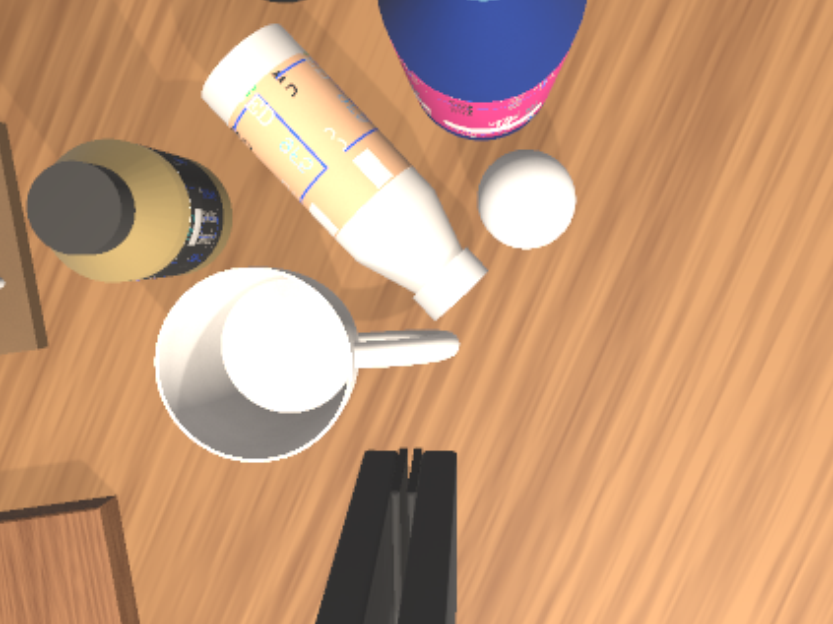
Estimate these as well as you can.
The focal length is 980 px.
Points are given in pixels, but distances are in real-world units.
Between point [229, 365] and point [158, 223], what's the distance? 0.10 metres
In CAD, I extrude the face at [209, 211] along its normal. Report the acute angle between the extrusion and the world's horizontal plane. 0°
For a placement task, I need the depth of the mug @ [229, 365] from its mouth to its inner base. 0.06 metres
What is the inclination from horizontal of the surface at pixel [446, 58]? 66°
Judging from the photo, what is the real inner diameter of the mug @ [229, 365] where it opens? 0.07 metres
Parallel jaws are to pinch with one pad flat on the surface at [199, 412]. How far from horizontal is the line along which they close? 3°
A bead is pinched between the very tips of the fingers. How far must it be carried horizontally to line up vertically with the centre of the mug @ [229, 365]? 0.07 metres
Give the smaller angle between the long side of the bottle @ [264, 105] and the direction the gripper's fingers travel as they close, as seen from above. 46°
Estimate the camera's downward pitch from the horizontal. 84°
